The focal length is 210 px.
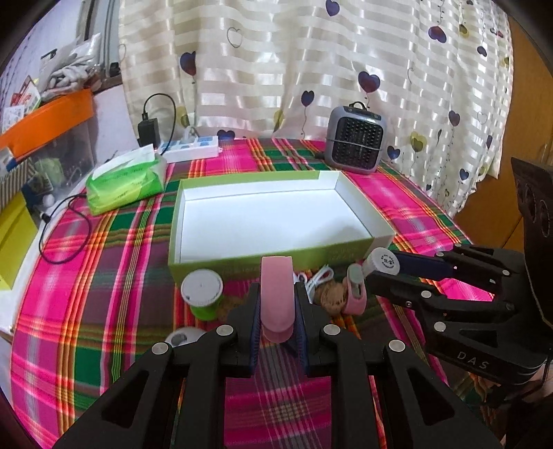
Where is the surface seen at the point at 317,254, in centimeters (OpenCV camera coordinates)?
(3.9, 1.9, 19.9)

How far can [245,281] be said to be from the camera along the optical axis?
20.0 centimetres

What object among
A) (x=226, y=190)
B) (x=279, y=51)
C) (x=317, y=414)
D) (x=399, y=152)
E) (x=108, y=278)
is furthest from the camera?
(x=399, y=152)

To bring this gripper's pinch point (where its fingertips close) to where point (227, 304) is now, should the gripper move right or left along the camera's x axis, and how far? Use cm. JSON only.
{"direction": "left", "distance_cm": 3.8}

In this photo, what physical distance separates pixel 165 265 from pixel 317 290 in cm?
15.7

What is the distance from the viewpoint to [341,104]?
19.03 inches

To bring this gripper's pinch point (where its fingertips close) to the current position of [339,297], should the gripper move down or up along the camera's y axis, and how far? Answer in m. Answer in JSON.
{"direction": "down", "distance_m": 0.019}

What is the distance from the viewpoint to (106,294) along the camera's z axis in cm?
16.4

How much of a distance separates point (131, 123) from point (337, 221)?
20.83 inches

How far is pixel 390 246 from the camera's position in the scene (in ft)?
0.84

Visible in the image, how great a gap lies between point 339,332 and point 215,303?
0.359ft

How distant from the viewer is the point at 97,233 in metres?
0.22

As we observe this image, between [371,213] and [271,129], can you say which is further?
[271,129]

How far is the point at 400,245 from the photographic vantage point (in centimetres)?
25.9

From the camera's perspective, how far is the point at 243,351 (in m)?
0.07

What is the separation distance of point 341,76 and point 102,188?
585 mm

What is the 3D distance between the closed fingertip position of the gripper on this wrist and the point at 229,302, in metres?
0.05

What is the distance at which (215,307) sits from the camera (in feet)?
0.52

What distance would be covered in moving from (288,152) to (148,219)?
33.7 cm

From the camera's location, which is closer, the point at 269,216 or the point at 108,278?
the point at 108,278

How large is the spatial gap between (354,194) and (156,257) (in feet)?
0.90

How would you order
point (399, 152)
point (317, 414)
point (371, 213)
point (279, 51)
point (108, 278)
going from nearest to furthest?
point (317, 414) → point (108, 278) → point (371, 213) → point (279, 51) → point (399, 152)

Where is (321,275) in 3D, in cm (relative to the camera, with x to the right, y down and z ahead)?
(4.5, 4.1, 20.5)

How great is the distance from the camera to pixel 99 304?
0.15 metres

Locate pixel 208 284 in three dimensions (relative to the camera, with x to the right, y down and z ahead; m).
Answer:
(-0.054, 0.039, 0.159)

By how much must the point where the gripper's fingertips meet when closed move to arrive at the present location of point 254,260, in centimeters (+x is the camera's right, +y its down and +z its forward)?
(-1.9, -1.2, 5.1)
